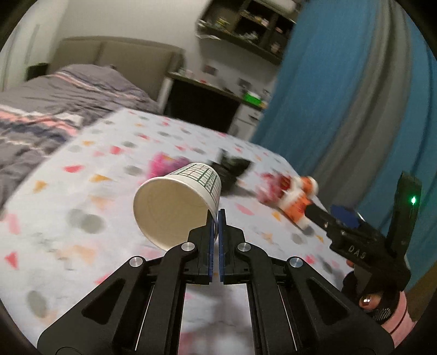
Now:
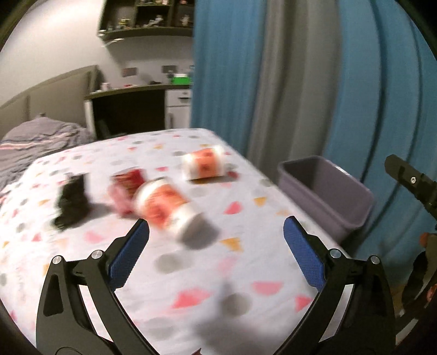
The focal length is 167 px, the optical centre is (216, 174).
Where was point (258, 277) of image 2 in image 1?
[331, 257]
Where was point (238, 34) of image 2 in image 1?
[328, 93]
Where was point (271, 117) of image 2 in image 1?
[333, 169]
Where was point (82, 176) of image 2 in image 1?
[250, 161]
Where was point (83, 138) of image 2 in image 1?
[151, 109]
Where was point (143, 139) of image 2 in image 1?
[242, 145]
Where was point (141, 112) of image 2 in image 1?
[210, 111]
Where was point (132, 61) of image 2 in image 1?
[215, 62]
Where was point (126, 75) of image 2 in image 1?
[205, 71]
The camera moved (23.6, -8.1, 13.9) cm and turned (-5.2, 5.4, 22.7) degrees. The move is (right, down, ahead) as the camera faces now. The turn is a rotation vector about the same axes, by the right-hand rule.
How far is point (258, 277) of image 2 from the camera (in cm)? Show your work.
In image 1: (331, 257)
Lens distortion: too large to triangulate
Estimated depth ≈ 18.0 cm
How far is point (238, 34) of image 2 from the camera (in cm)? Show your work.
In image 1: (328, 93)
Lens distortion: too large to triangulate
Estimated depth ≈ 56.7 cm
